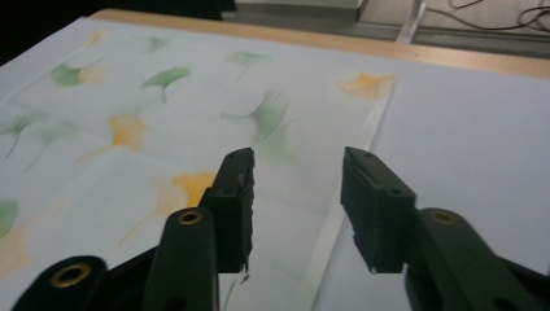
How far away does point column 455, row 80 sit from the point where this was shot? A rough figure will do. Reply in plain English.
Somewhere near 25 cm.
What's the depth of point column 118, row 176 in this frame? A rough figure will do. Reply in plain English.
Looks like 23 cm.
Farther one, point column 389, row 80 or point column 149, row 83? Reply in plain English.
Point column 149, row 83 is further.
